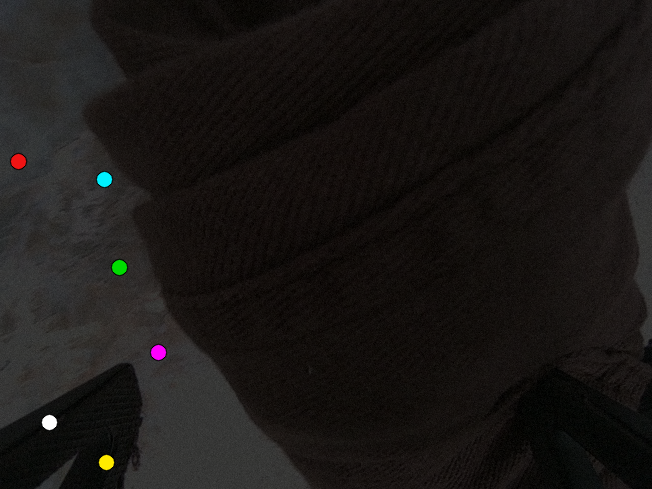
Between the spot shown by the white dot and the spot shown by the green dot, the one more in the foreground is the spot shown by the white dot.
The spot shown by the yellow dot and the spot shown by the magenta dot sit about 53 mm from each other.
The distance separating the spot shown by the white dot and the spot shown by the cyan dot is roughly 69 mm.
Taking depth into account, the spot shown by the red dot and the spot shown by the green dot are 38 mm apart.
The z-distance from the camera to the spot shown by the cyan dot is 113 mm.
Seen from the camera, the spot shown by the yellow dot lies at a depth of 83 mm.
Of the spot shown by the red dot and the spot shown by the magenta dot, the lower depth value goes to the spot shown by the red dot.
